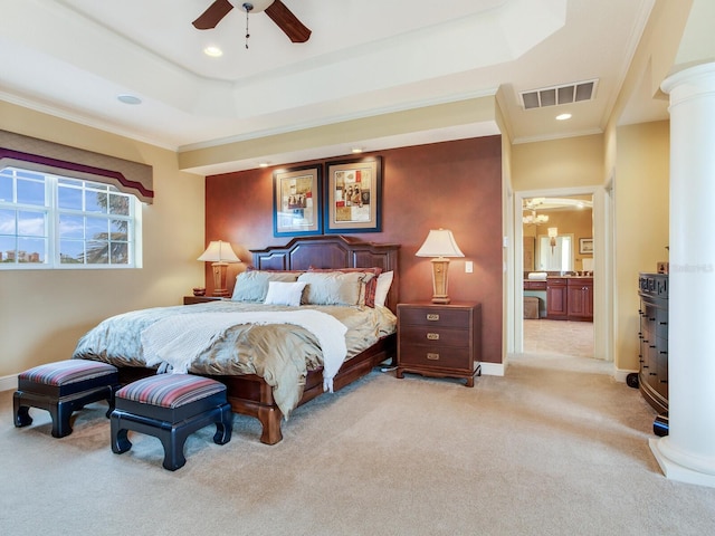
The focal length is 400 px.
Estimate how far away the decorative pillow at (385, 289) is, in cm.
448.8
